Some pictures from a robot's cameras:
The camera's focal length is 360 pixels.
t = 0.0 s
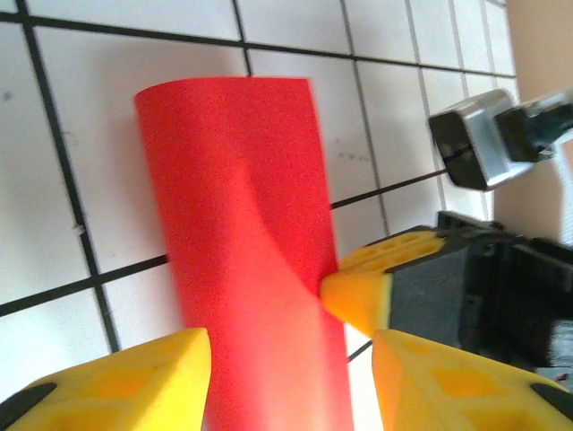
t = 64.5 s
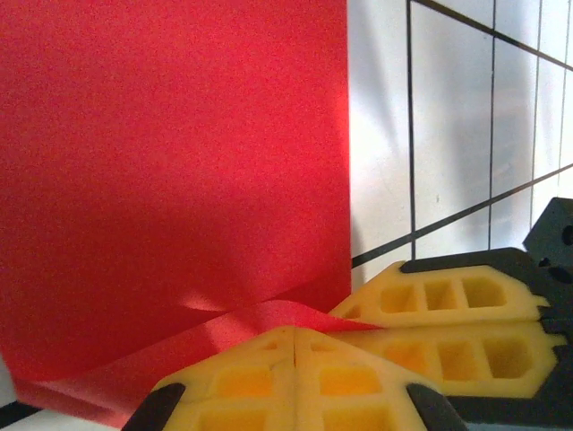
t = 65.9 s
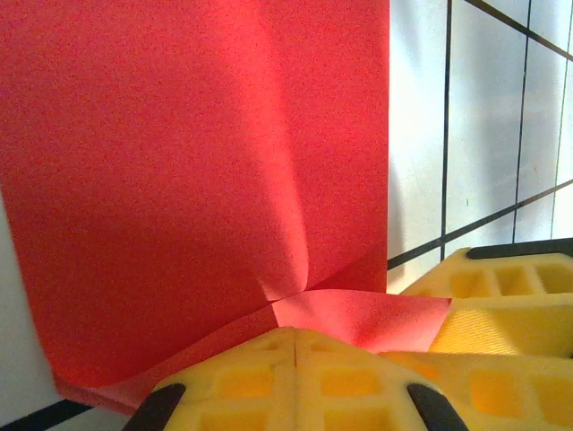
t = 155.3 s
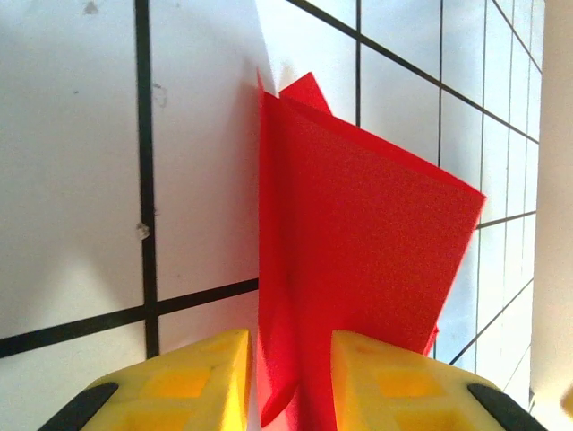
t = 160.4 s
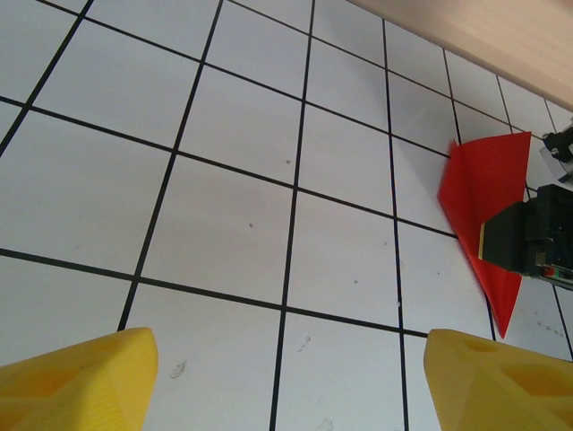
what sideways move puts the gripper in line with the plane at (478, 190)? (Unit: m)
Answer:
0.199m right
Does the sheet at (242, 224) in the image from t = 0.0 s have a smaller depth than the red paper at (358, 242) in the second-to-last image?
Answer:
no
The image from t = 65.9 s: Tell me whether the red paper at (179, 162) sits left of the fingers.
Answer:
yes
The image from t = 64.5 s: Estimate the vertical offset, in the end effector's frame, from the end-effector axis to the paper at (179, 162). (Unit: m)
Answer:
0.048m up
